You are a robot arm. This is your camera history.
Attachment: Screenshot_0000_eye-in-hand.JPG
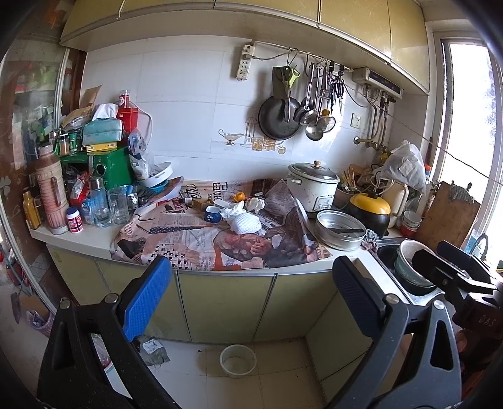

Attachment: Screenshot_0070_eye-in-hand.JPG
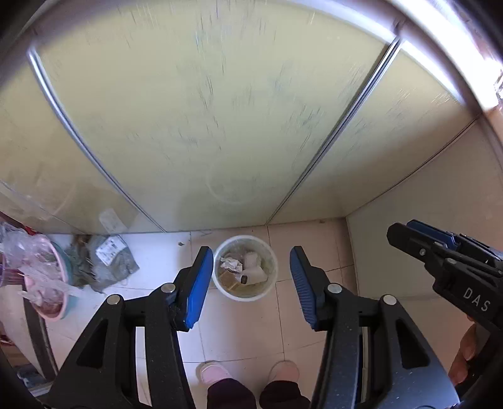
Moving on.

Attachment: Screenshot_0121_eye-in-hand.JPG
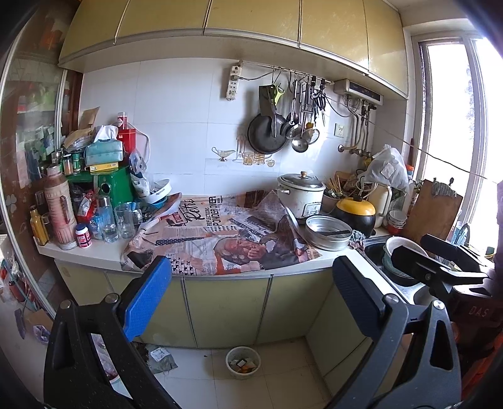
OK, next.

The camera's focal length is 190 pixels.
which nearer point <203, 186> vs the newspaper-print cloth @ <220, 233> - the newspaper-print cloth @ <220, 233>
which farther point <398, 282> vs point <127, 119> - point <127, 119>
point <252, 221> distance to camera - 37.4 inches
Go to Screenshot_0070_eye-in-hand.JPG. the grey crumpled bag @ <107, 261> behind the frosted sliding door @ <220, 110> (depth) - 13.1 inches
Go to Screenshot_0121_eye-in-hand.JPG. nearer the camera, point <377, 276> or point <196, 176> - point <377, 276>
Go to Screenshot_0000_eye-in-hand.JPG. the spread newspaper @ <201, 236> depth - 25.3 inches
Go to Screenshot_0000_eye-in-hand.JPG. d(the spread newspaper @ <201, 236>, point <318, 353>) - 34.8 inches
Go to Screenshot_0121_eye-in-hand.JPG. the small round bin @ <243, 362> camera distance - 30.5 inches
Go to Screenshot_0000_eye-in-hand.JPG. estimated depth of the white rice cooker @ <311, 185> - 30.9 inches
